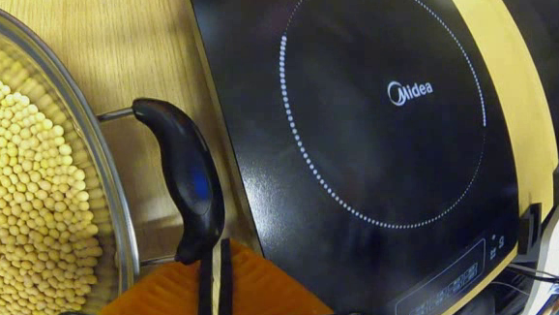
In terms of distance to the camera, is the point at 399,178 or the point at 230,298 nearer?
the point at 230,298

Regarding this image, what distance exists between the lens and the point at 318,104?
0.168m

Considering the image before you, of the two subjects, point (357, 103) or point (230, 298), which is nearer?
point (230, 298)

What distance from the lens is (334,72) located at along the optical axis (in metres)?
0.174

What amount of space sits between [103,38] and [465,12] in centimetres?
42.1

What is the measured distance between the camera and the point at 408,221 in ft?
0.589

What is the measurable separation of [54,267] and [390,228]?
195 mm

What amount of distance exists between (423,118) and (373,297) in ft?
0.429

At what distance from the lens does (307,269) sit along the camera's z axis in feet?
0.512

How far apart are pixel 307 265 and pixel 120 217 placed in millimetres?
97

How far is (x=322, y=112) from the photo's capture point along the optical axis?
16.8 cm

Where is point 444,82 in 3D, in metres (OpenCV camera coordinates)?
(0.129, -0.056, 0.207)

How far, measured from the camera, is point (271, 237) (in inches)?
5.94

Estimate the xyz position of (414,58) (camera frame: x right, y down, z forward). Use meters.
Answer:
(0.102, -0.074, 0.200)

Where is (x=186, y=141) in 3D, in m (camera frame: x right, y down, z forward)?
(-0.037, -0.006, 0.118)

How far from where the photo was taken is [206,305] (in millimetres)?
92

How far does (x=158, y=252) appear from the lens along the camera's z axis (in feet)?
0.561

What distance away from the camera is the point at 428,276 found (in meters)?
0.184

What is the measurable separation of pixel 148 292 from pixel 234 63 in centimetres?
12.9

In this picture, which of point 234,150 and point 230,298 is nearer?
point 230,298

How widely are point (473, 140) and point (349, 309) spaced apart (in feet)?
0.527
